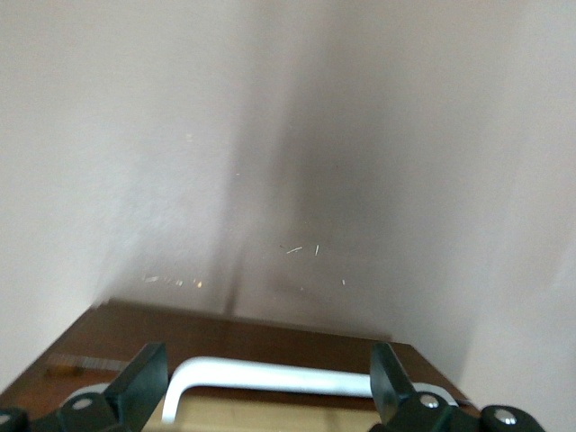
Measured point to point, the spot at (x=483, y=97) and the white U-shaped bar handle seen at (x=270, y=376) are 362 mm apart.
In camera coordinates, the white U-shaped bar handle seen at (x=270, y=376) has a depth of 219 mm.
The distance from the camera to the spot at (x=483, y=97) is 380 mm.
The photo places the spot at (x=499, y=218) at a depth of 402 mm.
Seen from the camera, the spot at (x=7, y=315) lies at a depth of 319 mm.
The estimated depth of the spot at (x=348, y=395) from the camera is 235 mm.
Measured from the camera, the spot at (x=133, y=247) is 331 mm away.
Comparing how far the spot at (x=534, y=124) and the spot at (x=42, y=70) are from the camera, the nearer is the spot at (x=42, y=70).
